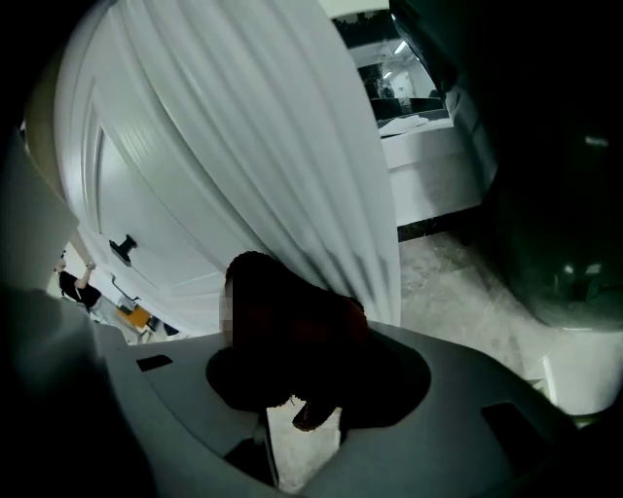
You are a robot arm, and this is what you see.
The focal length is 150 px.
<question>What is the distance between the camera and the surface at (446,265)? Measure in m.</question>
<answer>About 0.471 metres</answer>
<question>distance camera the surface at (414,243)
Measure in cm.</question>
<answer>About 59.4 centimetres</answer>
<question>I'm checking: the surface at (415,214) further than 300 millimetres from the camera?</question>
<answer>Yep</answer>
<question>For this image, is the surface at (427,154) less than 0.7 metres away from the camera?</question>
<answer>Yep</answer>
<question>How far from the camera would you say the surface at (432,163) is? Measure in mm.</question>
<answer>About 387 millimetres</answer>
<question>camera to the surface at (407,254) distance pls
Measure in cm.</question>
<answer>About 58.0 centimetres</answer>
